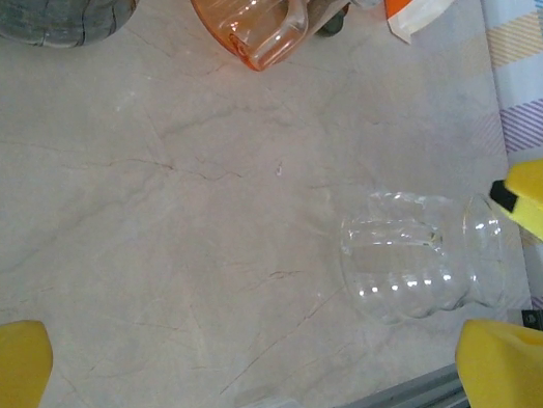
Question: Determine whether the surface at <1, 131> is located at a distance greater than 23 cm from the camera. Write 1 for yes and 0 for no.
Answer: 0

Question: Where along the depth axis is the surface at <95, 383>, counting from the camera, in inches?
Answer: Maybe 7.0 in.

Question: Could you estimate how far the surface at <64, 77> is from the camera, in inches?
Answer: Its depth is about 7.3 in.

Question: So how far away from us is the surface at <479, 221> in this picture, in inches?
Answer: The surface at <479, 221> sits about 10.6 in away.

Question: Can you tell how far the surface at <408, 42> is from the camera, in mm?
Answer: 494 mm.

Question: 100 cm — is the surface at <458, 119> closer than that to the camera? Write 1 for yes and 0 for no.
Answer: 1

